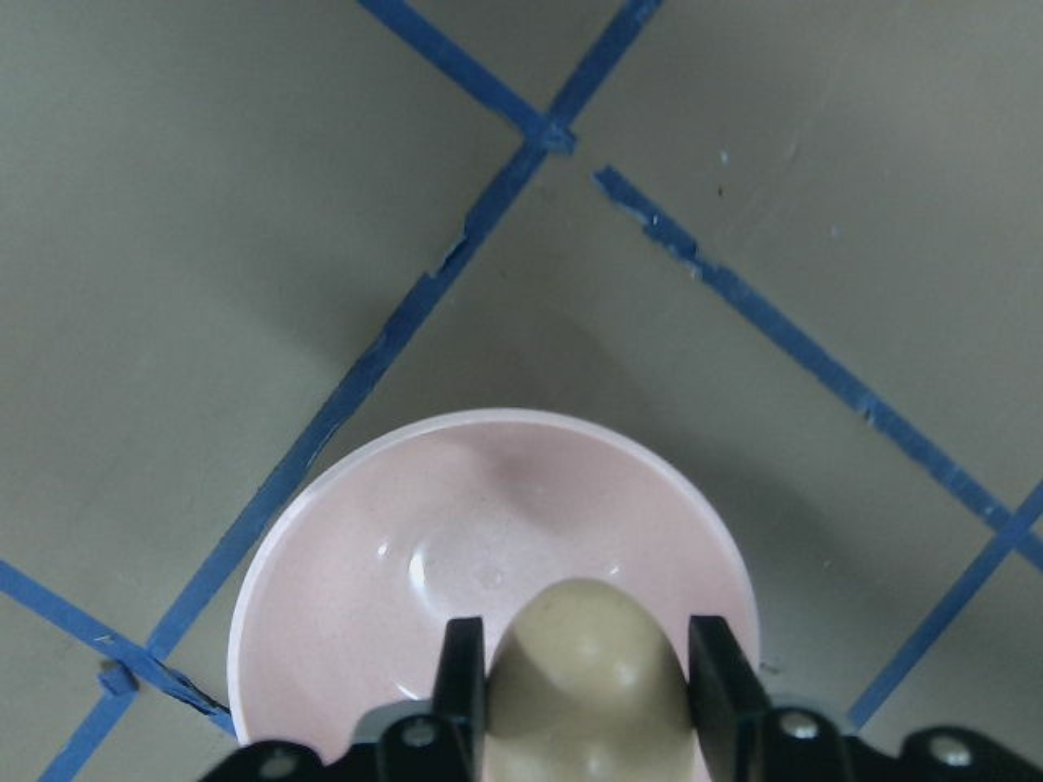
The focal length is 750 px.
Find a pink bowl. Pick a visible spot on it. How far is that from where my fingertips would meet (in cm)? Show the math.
Where the fingertips would meet: at (584, 663), depth ≈ 16.0 cm
Pink bowl: at (462, 512), depth ≈ 26.8 cm
Ahead = object depth − fingertip depth = 26.8 − 16.0 = 10.8 cm
Right of the fingertips ≈ -3.6 cm
Down from the fingertips ≈ -1.5 cm
Total distance = √(ahead² + right² + down²) = √(10.8² + (-3.6)² + (-1.5)²) = 11.5 cm
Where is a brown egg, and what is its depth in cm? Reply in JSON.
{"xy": [589, 701], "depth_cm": 13.9}
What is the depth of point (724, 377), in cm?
28.1
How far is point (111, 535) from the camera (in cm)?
26.9
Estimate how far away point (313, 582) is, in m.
0.236
